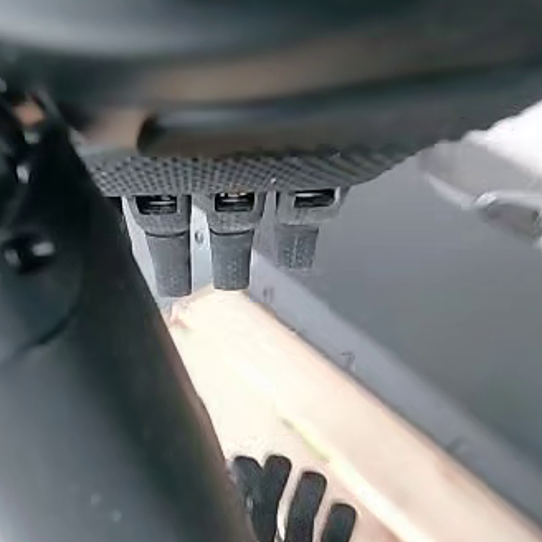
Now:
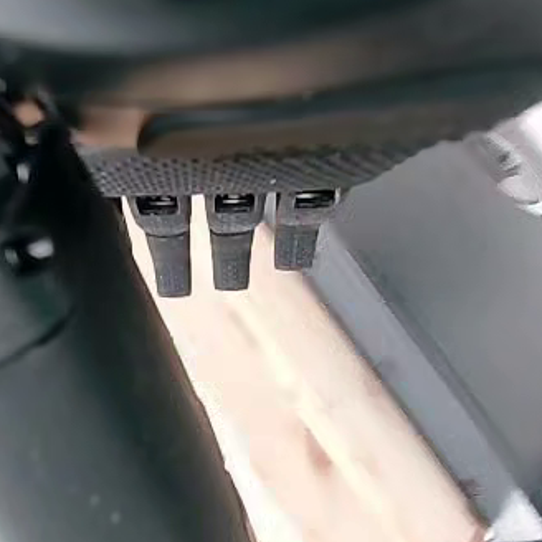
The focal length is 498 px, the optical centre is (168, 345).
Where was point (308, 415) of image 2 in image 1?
[383, 511]
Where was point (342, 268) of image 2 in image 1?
[379, 362]
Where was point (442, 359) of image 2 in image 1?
[509, 427]
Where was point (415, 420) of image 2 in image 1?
[501, 496]
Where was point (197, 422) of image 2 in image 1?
on the gripper
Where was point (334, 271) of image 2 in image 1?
[371, 367]
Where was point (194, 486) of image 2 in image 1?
on the gripper
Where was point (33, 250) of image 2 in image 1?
on the gripper
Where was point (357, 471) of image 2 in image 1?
out of view
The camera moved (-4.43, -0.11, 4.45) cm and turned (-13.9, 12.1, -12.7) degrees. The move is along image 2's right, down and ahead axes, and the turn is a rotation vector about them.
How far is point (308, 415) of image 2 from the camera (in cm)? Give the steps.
Same point in image 1: (383, 511)
Lens distortion: small
With the camera's turn undone = (383, 511) rotated by (13.9, -12.1, 12.7) degrees = (236, 406)
Parallax in x = 236 - 308 = -72 px
Pixels from centre = 236 - 168 = 68 px
Depth = (focal length * move right - pixels from centre * move ahead) / parallax = (498 * (-4.43) - 68 * 4.45) / (-72) = (-2206.14 - 302.6) / (-72) = -2508.74 / (-72) = 34.8 cm
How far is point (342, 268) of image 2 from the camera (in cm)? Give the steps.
Same point in image 1: (379, 362)
Lens distortion: small
With the camera's turn undone = (379, 362) rotated by (13.9, -12.1, 12.7) degrees = (270, 276)
Parallax in x = 270 - 342 = -72 px
Pixels from centre = 270 - 168 = 102 px
Depth = (focal length * move right - pixels from centre * move ahead) / parallax = (498 * (-4.43) - 102 * 4.45) / (-72) = (-2206.14 - 453.9) / (-72) = -2660.04 / (-72) = 36.9 cm
